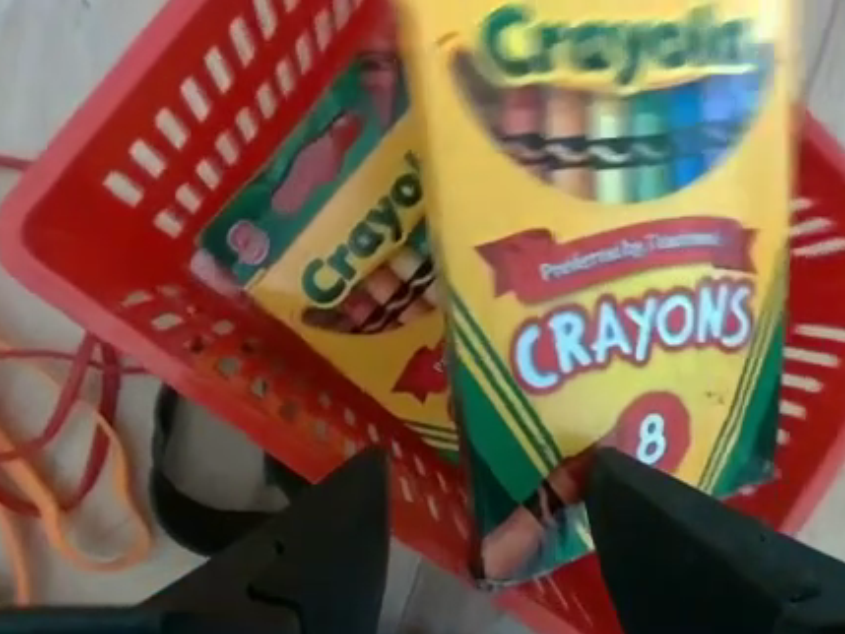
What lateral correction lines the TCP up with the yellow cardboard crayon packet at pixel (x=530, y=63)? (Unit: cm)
0.3 to the right
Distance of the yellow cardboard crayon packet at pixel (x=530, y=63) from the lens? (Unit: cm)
8.7
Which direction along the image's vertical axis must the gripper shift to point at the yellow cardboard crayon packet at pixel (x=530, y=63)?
up
